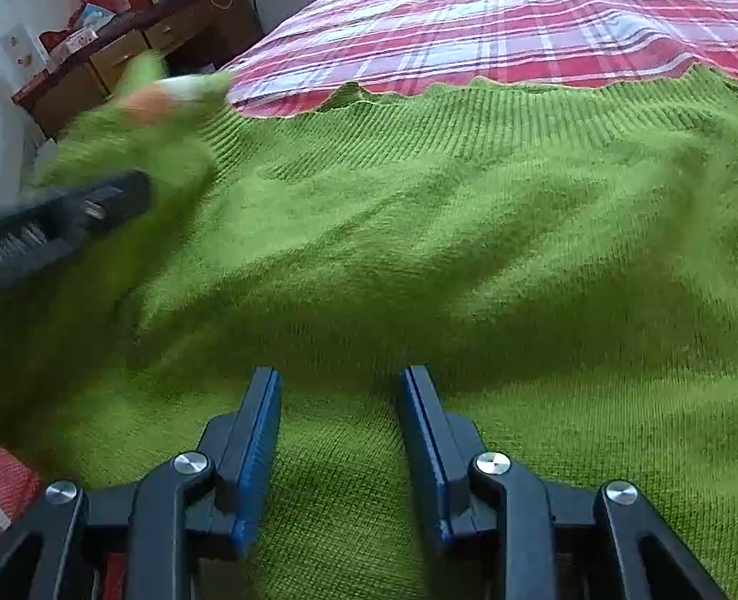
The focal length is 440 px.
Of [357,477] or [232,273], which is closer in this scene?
[357,477]

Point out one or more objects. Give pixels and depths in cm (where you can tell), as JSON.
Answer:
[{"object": "wooden desk", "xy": [132, 53]}, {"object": "sweater", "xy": [476, 239], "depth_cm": 13.0}]

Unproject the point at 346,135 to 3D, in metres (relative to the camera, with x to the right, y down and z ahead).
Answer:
(-0.011, -0.084, 0.216)

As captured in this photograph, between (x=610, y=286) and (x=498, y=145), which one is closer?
(x=610, y=286)

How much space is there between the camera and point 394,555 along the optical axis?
8.8 centimetres

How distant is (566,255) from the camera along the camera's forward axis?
117 mm

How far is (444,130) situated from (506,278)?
0.101m

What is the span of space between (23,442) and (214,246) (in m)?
0.112

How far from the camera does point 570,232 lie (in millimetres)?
123

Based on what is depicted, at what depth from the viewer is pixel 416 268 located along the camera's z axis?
0.128 metres

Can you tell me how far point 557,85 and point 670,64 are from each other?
0.094 meters

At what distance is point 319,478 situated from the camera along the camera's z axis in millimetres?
102

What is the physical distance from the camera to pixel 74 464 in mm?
112

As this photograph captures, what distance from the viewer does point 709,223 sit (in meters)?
0.110

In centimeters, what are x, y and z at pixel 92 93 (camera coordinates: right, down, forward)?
(-94.9, -70.5, 117.8)

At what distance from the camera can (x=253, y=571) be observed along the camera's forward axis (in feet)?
0.295

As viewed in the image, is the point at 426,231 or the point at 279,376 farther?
the point at 426,231

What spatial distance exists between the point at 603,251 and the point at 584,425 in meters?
0.049
